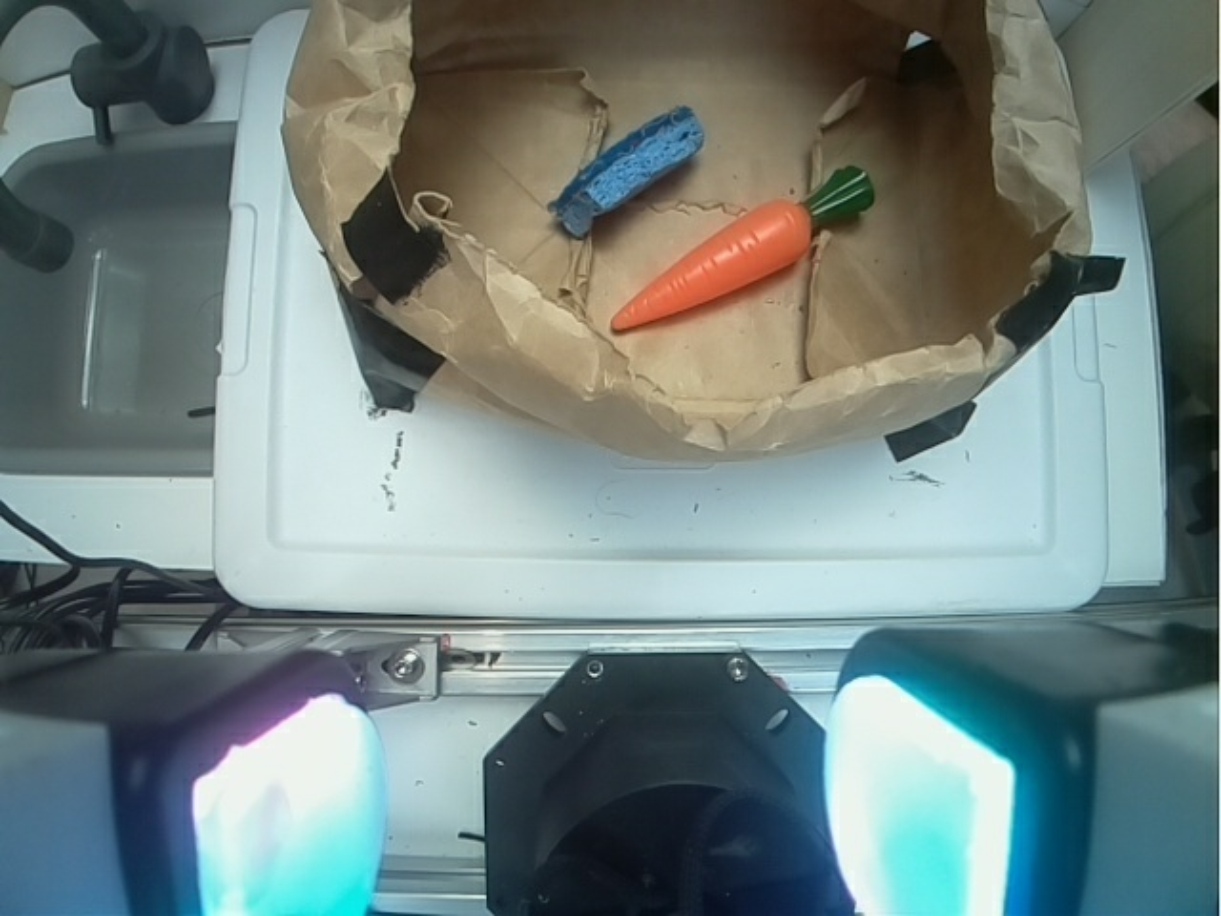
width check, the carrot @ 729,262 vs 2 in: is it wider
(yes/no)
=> No
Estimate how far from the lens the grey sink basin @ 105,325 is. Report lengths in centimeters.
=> Roughly 32.4 cm from the viewpoint.
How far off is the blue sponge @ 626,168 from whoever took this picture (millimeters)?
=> I'd estimate 258 mm.
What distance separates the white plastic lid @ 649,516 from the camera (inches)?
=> Depth: 11.0 in.
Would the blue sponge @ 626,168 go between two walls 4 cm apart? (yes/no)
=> Yes
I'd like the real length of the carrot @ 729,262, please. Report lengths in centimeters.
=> I'd put the carrot @ 729,262 at 12.4 cm.
